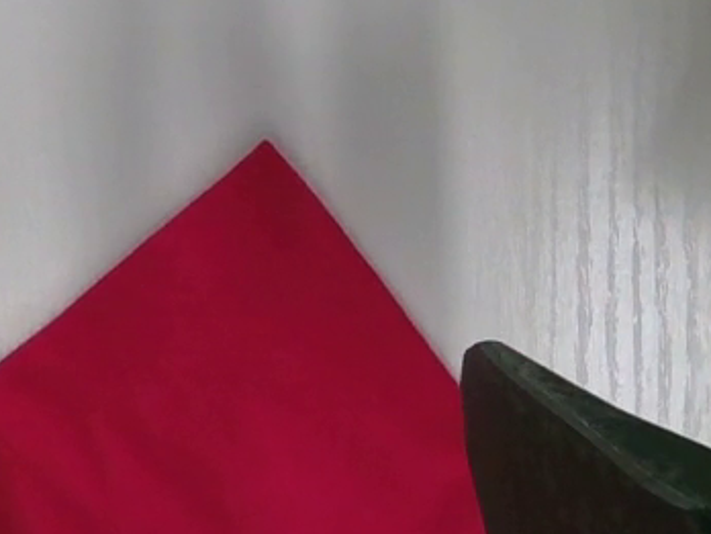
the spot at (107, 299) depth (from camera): 219 millimeters
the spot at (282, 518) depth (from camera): 228 millimeters
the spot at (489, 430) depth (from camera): 138 millimeters
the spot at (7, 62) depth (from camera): 208 millimeters
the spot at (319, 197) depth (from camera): 213 millimeters
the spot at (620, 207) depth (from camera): 211 millimeters
